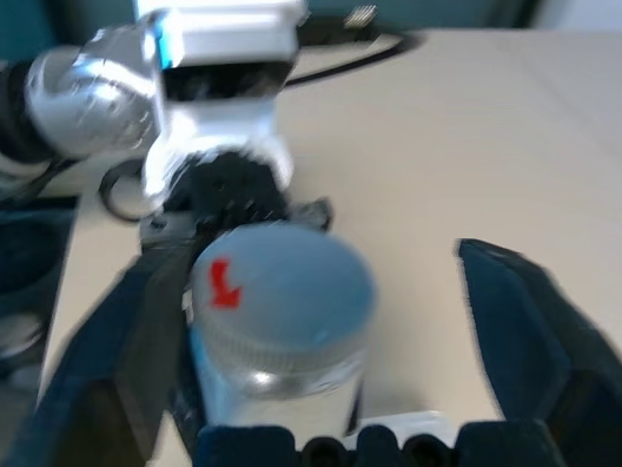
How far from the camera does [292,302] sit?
112 millimetres

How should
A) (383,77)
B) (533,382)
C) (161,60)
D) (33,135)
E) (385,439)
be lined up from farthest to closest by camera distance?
(383,77), (33,135), (161,60), (533,382), (385,439)

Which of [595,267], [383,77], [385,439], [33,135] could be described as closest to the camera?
[385,439]

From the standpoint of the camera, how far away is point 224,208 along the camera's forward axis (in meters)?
0.165

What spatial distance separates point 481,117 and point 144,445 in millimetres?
612

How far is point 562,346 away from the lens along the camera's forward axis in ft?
0.267

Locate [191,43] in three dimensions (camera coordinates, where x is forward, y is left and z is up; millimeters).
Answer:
(151, 40, 63)

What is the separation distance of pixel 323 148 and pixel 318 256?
1.371 feet

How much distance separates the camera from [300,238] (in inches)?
5.05

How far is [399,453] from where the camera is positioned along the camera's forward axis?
61 mm

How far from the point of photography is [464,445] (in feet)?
0.204

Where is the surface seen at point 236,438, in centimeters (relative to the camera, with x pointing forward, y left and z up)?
(6.3, 1.0, -2.8)

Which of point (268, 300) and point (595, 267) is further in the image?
point (595, 267)

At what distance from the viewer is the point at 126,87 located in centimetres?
25.6

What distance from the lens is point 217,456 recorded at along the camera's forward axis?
0.060 m

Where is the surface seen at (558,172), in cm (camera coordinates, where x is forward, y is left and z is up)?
(53.1, -27.8, 6.9)

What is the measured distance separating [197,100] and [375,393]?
0.234m

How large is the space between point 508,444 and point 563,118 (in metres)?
0.664

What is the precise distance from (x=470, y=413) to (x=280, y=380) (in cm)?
25.4

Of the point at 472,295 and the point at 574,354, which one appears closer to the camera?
the point at 574,354

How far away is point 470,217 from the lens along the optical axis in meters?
0.462

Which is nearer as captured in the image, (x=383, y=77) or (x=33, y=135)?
(x=33, y=135)

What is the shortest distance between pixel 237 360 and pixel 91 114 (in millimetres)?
220
